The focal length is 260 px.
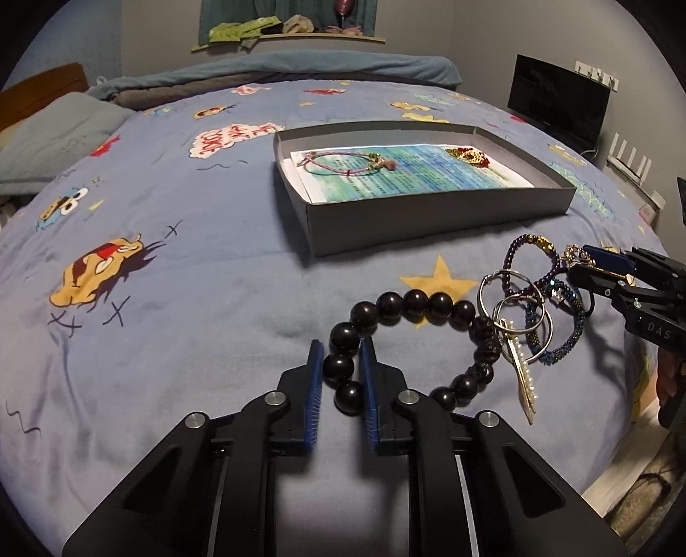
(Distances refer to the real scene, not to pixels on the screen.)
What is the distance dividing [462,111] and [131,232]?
0.802 meters

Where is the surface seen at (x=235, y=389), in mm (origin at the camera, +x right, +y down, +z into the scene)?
(-48, 47, 105)

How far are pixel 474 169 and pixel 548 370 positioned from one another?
24.7 centimetres

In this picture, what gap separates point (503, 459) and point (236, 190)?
0.262 m

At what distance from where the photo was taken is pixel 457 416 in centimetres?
7.1

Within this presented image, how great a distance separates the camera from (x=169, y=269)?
0.484ft

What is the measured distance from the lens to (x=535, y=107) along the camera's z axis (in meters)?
1.041

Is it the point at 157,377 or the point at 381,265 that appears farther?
the point at 381,265

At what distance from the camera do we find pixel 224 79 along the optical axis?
2.500ft

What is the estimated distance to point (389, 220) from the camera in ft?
0.501

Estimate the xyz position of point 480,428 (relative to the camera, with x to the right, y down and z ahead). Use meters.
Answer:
(0.040, 0.042, 0.061)

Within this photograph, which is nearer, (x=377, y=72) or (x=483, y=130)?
(x=483, y=130)

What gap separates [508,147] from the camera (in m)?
0.274

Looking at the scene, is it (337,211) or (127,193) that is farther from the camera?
(127,193)

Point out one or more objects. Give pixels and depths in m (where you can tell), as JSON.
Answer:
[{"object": "bed", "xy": [179, 257], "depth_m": 0.157}, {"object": "black bead bracelet", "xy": [411, 339]}]

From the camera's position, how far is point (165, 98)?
699mm

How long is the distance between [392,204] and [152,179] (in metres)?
0.298

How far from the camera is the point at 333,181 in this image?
230 mm
